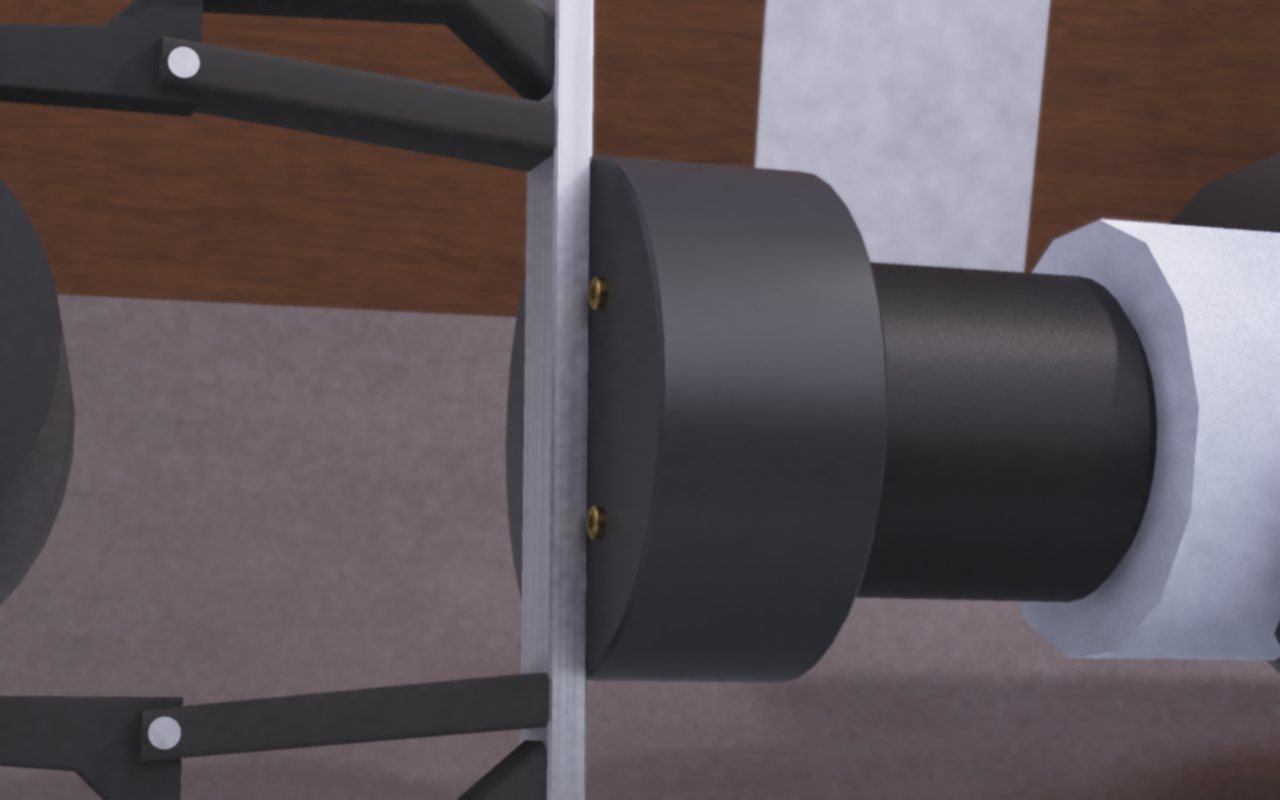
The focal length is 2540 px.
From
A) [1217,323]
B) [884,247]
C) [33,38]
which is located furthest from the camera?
[884,247]

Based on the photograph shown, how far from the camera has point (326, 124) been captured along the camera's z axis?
379 millimetres

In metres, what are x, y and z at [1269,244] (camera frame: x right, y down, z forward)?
(0.102, -0.025, 0.411)

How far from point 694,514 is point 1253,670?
203 mm

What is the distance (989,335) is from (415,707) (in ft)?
0.34

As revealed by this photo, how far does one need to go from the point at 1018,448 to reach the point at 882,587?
0.03 m

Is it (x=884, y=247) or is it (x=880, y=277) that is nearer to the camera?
(x=880, y=277)

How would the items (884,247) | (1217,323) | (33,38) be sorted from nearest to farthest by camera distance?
(33,38)
(1217,323)
(884,247)

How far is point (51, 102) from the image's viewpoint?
36.9cm

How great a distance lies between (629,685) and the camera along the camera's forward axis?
1.605 feet

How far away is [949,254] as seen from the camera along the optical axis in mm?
3541

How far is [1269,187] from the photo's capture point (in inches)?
17.92

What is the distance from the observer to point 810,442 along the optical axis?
0.36 meters

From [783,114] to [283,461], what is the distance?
2.91 meters

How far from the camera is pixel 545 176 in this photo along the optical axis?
1.269 ft

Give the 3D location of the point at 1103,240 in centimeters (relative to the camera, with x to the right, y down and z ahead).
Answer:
(7.5, -2.6, 41.1)

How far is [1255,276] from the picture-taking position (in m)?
0.40

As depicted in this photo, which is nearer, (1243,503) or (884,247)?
(1243,503)

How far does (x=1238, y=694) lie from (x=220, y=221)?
150.09 inches

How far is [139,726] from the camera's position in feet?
1.17

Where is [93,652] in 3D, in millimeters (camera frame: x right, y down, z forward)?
(-106, 49, 491)

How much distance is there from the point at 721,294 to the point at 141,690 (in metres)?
0.17
